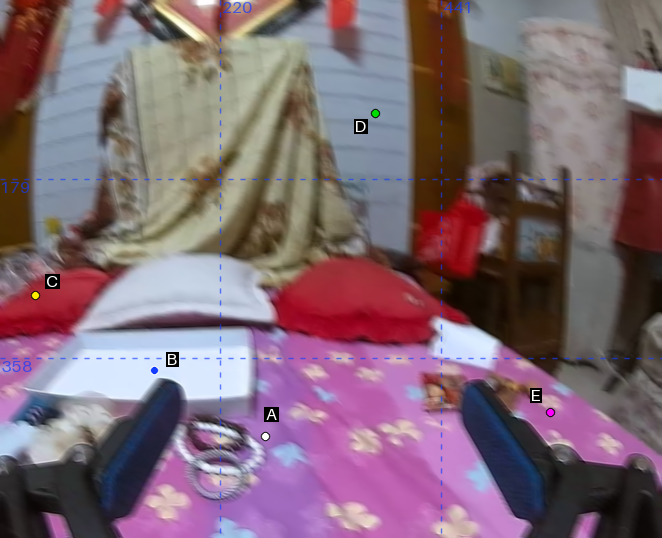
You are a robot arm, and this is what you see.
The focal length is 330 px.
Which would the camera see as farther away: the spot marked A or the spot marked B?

spot marked B

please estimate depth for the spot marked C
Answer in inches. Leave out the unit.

21.0

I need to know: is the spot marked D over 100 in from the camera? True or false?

False

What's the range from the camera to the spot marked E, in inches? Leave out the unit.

13.6

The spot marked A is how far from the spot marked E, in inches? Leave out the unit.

14.9

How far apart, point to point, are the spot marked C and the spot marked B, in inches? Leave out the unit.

17.4

